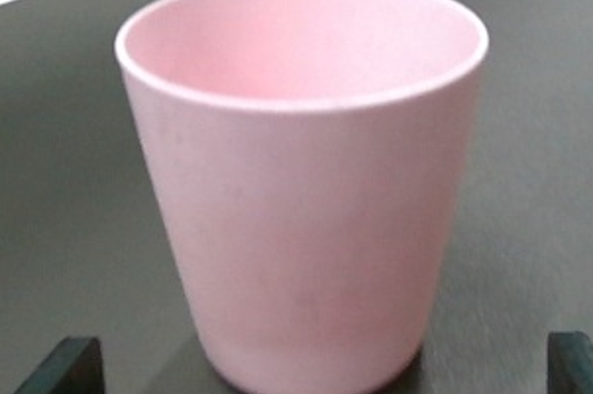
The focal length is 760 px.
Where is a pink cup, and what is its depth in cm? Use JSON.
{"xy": [299, 202], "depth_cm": 13.5}
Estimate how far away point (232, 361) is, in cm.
16.9
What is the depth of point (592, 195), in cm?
25.3
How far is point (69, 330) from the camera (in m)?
0.192
